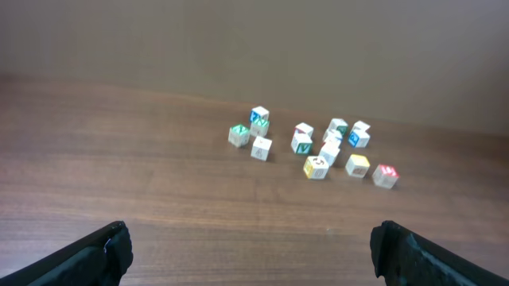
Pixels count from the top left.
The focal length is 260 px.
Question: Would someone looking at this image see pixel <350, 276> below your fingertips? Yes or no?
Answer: Yes

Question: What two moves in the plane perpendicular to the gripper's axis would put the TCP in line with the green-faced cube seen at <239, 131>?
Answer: Left by 2.8 centimeters; down by 12.3 centimeters

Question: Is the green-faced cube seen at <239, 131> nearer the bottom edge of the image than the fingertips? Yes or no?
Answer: No

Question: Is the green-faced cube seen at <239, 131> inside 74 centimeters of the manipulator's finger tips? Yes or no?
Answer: Yes

